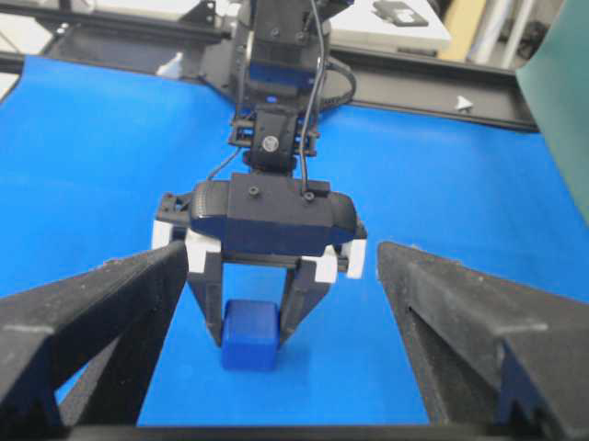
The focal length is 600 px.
(1) From where this photo was taken, how far away is the spot at pixel [404, 220]?
Solution: Around 0.623 m.
(2) which is deeper the spot at pixel [99, 162] or the spot at pixel [295, 19]
Solution: Probably the spot at pixel [99, 162].
(3) What's the depth of the spot at pixel [41, 376] in this frame?
Solution: About 0.082 m from the camera.
(4) Please identify which of the spot at pixel [123, 145] and the spot at pixel [284, 420] is nearest the camera.
Solution: The spot at pixel [284, 420] is closer to the camera.
(5) What's the z-distance of the spot at pixel [440, 80] from the camera?
Solution: I'd estimate 0.882 m.
